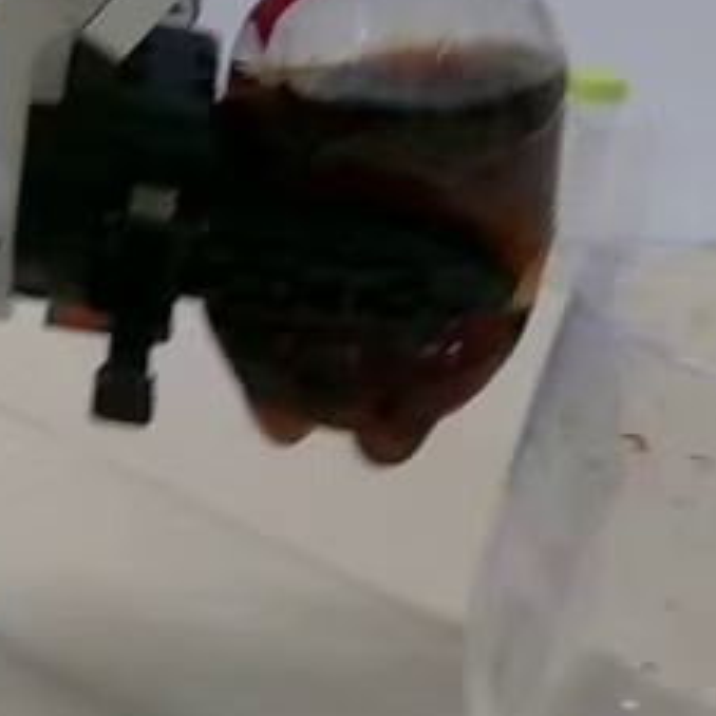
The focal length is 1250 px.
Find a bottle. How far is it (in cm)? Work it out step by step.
Position in the image: (397, 71)
Opposite edges: (228, 91), (563, 119)
Span in pixels = √((563 − 228)² + (119 − 91)²) = 336 px
True span ≈ 6.5 cm
Distance = focal length × true span ÷ span in pixels = 1250 × 6.5 ÷ 336 = 24.2 cm
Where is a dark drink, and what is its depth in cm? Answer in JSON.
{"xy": [432, 134], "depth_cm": 23.2}
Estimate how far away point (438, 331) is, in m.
0.26
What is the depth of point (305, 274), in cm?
25.1
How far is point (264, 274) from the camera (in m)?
0.25
